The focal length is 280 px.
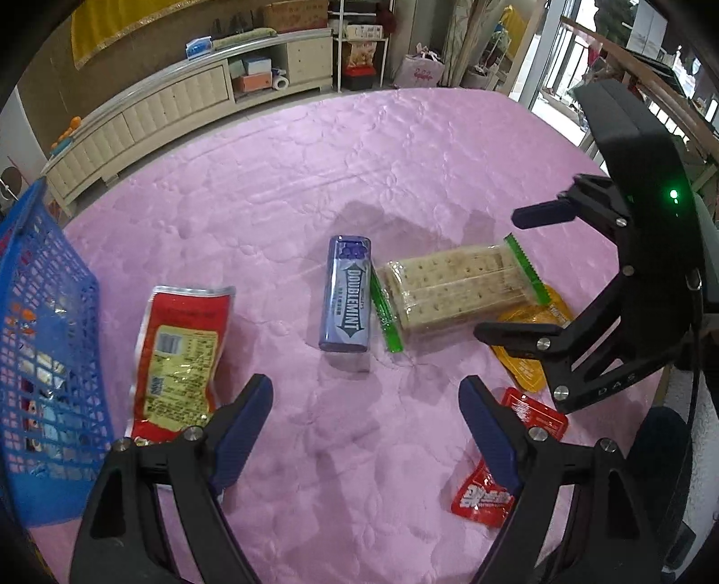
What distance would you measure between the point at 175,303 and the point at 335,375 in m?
0.122

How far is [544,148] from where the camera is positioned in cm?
32.1

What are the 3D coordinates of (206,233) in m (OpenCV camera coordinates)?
(-0.133, -0.057, 0.202)

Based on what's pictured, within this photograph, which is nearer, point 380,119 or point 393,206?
point 393,206

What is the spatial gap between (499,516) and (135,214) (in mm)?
414

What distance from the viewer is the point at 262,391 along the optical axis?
4.02 inches

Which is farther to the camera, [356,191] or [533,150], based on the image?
[533,150]

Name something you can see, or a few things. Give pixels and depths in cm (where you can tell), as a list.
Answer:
- blue basket (41, 288)
- pink quilted mat (315, 157): 25.2 cm

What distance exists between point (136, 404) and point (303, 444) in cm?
11.9

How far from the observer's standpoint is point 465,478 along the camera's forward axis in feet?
0.428

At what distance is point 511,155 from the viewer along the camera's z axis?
0.291 metres

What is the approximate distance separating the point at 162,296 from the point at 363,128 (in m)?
0.280

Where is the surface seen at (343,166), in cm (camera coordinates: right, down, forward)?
(-1.8, -13.1, 24.7)

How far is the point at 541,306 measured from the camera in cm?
18.5

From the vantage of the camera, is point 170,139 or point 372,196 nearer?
point 372,196

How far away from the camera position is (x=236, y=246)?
197 millimetres

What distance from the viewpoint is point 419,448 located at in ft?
0.457

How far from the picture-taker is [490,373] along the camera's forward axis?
6.38 inches
